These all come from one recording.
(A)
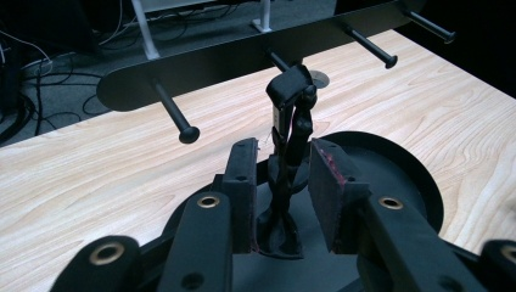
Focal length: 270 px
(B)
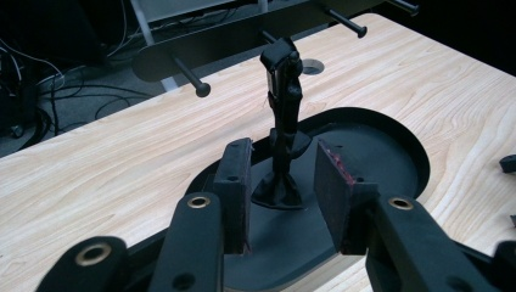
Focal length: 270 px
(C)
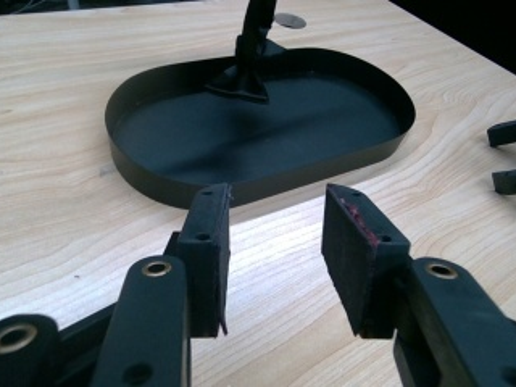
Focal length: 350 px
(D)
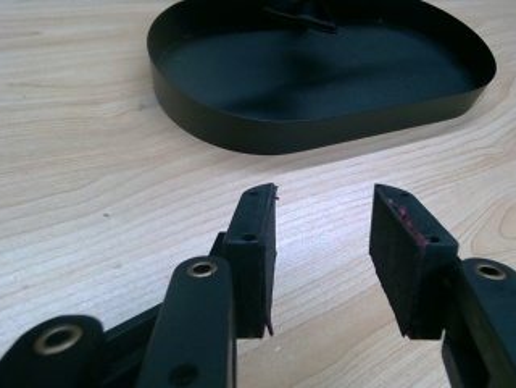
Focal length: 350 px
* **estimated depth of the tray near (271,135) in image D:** 21.4 cm
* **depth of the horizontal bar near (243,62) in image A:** 14.9 cm
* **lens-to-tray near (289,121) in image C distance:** 34.5 cm
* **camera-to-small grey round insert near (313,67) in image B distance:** 47.2 cm
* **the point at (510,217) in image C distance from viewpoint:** 31.9 cm
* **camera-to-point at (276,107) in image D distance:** 25.7 cm
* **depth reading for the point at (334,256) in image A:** 26.0 cm
